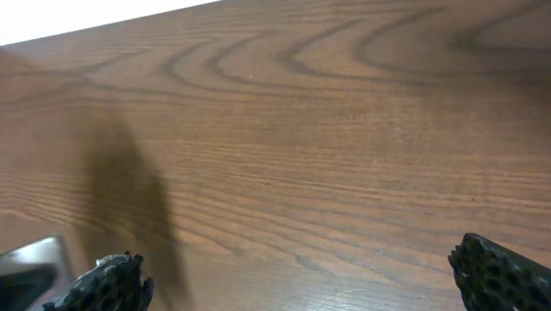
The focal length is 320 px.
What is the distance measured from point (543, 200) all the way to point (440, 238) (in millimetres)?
90

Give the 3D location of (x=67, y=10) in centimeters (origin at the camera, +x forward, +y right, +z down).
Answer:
(54.1, -34.9, -24.4)

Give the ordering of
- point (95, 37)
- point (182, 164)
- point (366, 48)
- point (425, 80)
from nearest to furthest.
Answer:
point (425, 80)
point (366, 48)
point (182, 164)
point (95, 37)

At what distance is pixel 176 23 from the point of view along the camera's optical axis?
0.492 metres

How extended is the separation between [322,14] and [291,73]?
8.3cm

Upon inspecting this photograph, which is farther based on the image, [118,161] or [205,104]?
[118,161]

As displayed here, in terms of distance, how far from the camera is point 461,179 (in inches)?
11.52

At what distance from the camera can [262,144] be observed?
390 mm

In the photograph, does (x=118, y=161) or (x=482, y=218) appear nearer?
(x=482, y=218)

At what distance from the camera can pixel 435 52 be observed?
0.324 metres

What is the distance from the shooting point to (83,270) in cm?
47.6

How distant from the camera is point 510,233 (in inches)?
10.58

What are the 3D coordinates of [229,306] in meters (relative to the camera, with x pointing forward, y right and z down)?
(0.367, -0.053, 0.175)

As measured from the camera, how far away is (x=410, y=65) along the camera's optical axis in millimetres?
332

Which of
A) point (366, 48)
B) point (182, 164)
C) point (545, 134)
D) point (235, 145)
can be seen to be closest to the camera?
point (545, 134)

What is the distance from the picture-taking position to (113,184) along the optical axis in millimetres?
482

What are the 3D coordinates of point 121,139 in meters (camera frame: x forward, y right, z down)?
(0.494, -0.236, -0.025)

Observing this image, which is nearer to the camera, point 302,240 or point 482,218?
point 482,218

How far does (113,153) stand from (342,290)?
15.33 inches

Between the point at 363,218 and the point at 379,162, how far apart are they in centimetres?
6.0

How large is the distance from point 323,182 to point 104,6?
0.456 m

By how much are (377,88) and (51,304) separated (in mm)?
334

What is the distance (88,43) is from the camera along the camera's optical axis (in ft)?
1.895
